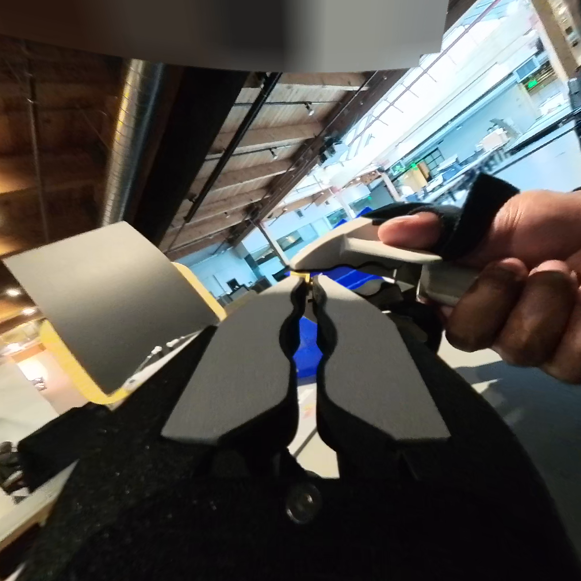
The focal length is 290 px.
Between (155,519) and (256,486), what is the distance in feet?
0.053

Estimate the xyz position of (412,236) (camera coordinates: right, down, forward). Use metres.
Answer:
(0.061, -0.026, 0.143)

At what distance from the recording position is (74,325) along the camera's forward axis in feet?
2.183

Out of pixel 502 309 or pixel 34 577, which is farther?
pixel 502 309

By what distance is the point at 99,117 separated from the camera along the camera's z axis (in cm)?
332.7

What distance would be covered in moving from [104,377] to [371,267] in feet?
2.114

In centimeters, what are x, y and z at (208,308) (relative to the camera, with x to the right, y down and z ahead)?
(-20.8, 4.9, 78.0)

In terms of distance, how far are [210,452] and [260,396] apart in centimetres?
1.6

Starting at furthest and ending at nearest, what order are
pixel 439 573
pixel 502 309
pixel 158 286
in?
pixel 158 286 → pixel 502 309 → pixel 439 573

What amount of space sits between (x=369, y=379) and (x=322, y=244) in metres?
0.088

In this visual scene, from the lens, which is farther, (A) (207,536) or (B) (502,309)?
(B) (502,309)

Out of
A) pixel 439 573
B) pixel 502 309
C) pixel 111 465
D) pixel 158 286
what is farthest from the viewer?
pixel 158 286

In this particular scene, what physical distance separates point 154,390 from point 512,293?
153mm

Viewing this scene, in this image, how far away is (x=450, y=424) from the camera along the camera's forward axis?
0.062 metres

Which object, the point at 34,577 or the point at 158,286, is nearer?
the point at 34,577

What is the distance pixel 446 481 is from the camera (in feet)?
0.171

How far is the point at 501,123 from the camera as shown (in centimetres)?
462.0

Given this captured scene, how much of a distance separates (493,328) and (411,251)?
0.056m

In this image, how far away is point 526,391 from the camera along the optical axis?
0.202 meters

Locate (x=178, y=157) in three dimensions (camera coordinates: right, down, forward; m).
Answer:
(-1.128, -1.358, 3.178)

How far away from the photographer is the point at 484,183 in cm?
12.6

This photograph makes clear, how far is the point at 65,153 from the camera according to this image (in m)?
3.517

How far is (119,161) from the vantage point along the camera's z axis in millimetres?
2917
